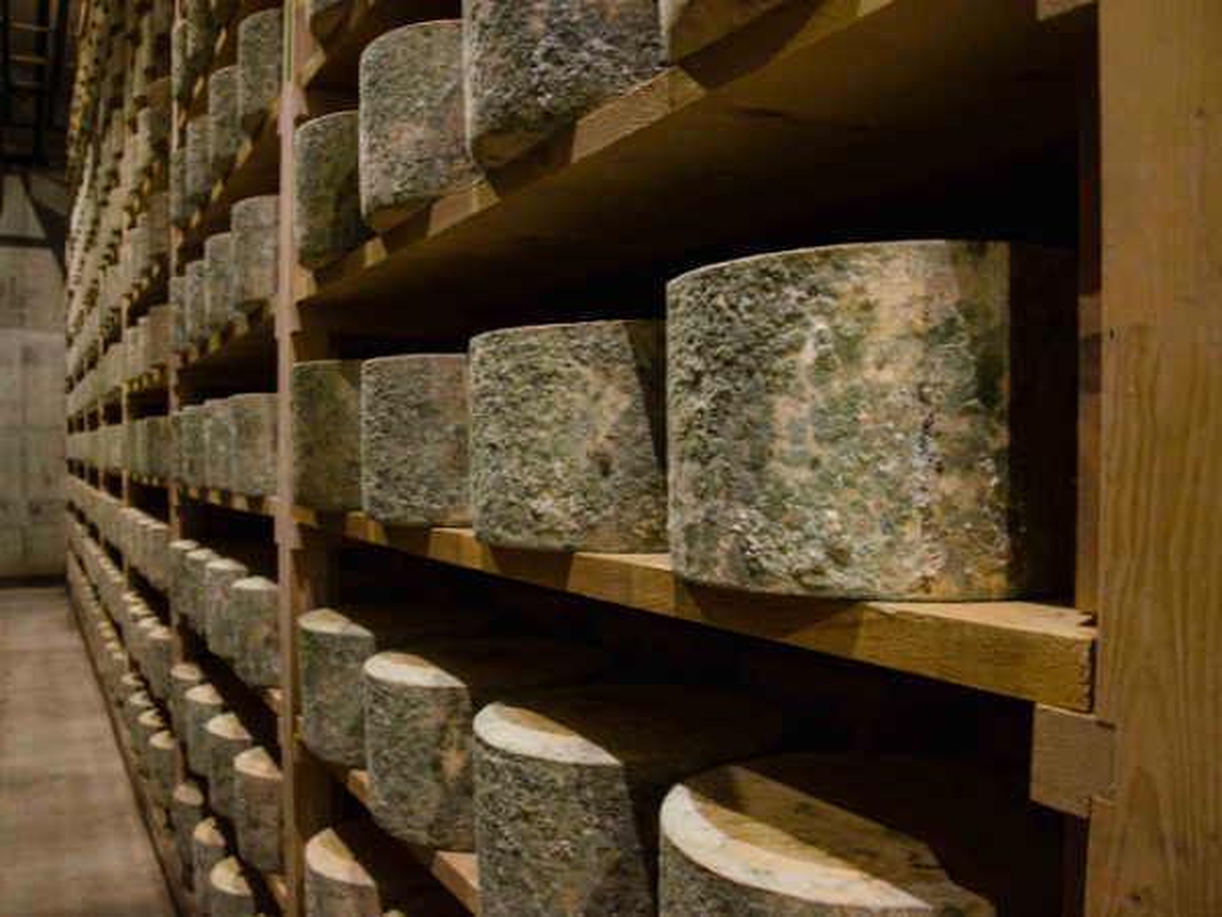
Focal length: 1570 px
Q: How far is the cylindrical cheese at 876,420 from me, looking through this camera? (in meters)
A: 1.31 meters
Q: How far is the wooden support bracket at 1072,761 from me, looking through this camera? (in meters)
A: 1.19 meters
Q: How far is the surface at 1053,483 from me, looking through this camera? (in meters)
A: 1.34 meters
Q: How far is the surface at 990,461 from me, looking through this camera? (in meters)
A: 1.31 meters
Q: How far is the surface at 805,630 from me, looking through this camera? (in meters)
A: 1.39 meters
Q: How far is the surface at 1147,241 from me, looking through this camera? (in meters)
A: 1.14 meters
